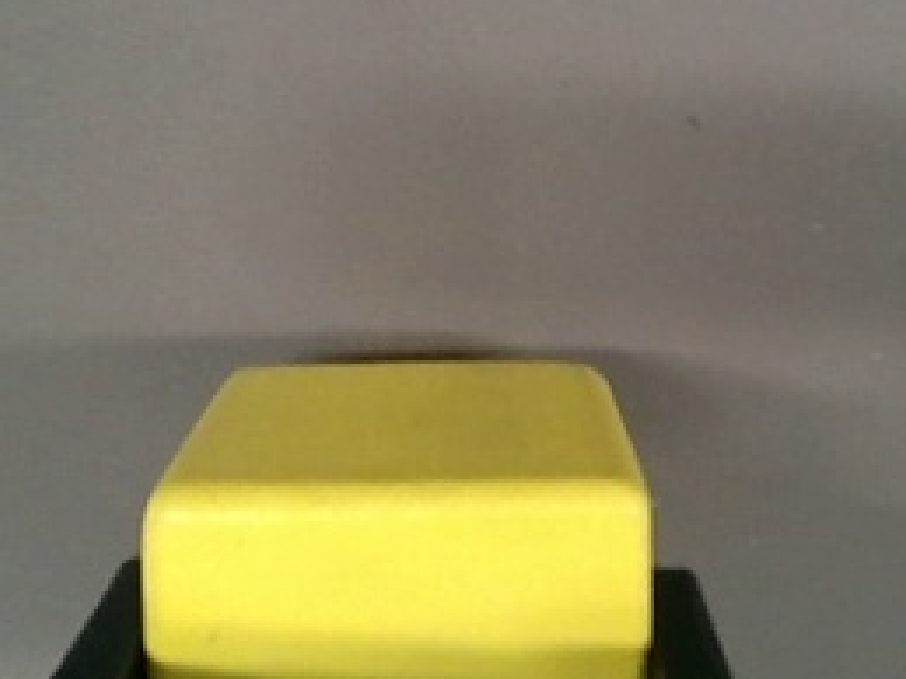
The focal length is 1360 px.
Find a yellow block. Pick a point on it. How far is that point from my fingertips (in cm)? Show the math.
Where the fingertips would meet: at (419, 642), depth ≈ 16.4 cm
Yellow block: at (397, 554), depth ≈ 13.1 cm
Forward = object depth − fingertip depth = 13.1 − 16.4 = -3.3 cm
Right of the fingertips ≈ 0.0 cm
Down from the fingertips ≈ -2.0 cm
Total distance = √(forward² + right² + down²) = √((-3.3)² + 0.0² + (-2.0)²) = 3.9 cm
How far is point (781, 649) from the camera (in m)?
0.207
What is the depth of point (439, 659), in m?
0.132
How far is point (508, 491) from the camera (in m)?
0.133
